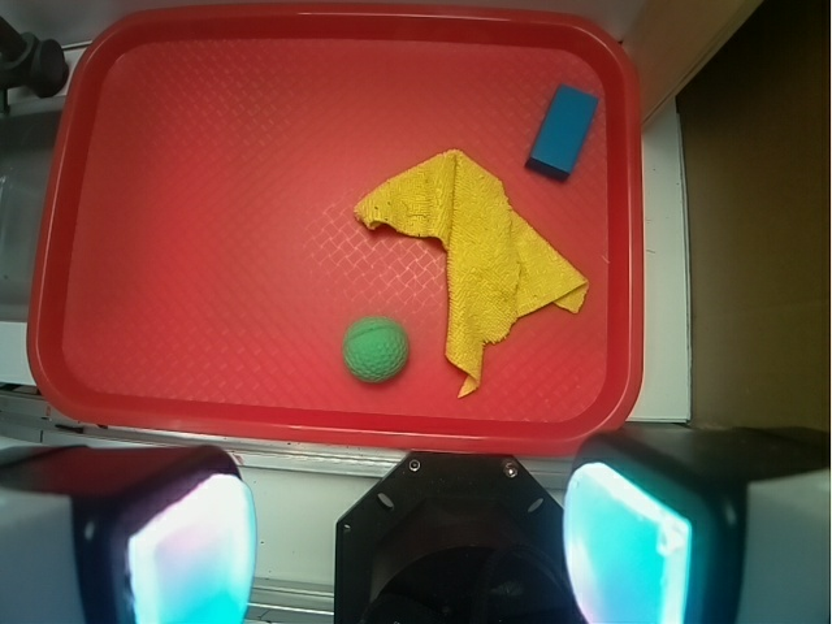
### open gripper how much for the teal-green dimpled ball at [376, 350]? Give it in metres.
That'd be about 0.039 metres.

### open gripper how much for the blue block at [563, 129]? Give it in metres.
That'd be about 0.031 metres.

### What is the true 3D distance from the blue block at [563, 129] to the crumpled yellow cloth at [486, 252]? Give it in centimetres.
Looks like 10.5 centimetres.

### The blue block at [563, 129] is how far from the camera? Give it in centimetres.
Roughly 29.0 centimetres from the viewpoint.

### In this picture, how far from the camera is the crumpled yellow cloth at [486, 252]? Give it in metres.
0.280 metres from the camera.

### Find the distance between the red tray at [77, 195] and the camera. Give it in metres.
Its depth is about 0.301 metres.

